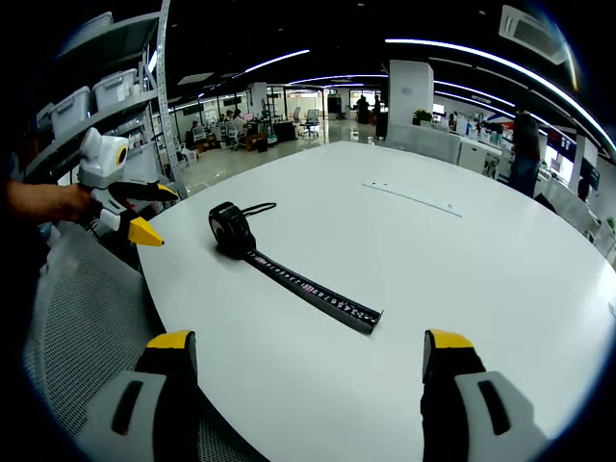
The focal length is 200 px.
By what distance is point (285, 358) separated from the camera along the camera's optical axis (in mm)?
197

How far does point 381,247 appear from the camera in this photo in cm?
33.8

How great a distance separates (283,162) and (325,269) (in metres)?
0.626

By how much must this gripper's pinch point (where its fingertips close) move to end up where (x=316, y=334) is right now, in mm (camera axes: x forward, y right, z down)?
(95, 1, 51)

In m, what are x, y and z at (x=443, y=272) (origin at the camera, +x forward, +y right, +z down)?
(0.278, 0.214, 0.056)

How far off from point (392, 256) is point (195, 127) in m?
6.604

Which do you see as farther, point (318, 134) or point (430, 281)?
point (318, 134)

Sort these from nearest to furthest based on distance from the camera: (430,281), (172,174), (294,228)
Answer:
(430,281)
(294,228)
(172,174)

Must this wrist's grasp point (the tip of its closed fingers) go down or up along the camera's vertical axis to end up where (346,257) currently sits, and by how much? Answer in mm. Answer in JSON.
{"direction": "up", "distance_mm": 31}

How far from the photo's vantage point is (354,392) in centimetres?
16.0

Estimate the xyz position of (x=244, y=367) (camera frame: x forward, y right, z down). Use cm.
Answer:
(18.7, -7.5, 14.5)

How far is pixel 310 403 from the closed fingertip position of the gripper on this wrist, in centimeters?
10.7

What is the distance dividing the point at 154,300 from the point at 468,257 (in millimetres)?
565

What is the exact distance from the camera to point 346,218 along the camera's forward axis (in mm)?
416

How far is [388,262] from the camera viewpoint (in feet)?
1.012

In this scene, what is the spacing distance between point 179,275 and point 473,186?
3.087 ft

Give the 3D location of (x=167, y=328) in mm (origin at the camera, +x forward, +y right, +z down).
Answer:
(218, -207, 130)

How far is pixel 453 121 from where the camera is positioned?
142.81 inches

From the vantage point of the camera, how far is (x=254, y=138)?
164.77 inches

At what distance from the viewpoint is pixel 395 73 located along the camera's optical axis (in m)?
3.707

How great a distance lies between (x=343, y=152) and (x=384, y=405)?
942 mm

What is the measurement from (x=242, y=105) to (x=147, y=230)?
6791mm

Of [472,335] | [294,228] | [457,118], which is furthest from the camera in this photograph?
[457,118]

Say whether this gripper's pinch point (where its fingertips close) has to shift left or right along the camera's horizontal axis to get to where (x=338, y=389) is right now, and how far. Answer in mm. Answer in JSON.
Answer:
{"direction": "right", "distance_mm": 23}

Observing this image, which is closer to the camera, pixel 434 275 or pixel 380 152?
pixel 434 275

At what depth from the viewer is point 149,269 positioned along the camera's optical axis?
319mm

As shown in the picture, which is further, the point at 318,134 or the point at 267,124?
the point at 318,134
